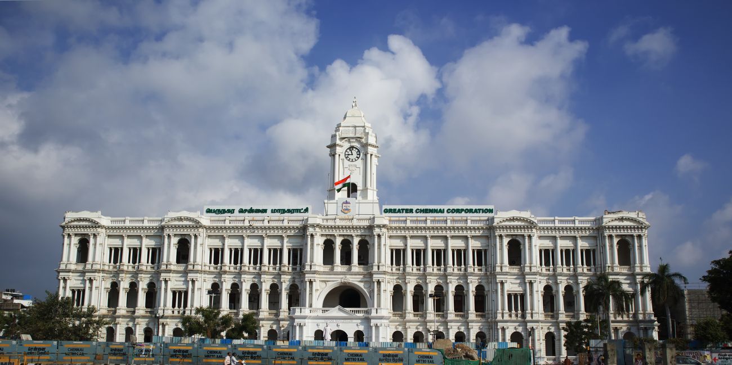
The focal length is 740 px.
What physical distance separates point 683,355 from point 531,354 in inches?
504

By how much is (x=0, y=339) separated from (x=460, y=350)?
140ft

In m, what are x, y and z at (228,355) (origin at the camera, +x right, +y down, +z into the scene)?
(-9.86, 12.43, 52.97)

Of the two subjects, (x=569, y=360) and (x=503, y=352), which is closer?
(x=503, y=352)

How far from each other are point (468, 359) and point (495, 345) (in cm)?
919

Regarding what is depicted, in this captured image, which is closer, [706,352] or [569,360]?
[706,352]

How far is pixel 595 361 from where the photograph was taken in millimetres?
67312

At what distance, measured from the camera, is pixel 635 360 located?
58344mm

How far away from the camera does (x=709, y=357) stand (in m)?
62.5

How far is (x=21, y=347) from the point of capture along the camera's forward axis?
208 feet

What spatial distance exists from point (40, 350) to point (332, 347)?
25.2 meters

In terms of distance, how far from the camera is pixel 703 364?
61.5m

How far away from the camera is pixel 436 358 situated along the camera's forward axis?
60219 millimetres

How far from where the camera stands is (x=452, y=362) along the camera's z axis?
6022 centimetres

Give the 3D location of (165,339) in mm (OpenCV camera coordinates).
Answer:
(-20331, 15956, 74812)

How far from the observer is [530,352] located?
201ft

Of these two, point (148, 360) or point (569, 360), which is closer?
point (148, 360)

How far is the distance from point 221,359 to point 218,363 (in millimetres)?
406

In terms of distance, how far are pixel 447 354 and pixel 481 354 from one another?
3.19 metres

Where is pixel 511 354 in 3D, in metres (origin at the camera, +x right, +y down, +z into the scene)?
(11.89, 14.07, 60.16)

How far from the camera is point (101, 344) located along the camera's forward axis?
65312 mm
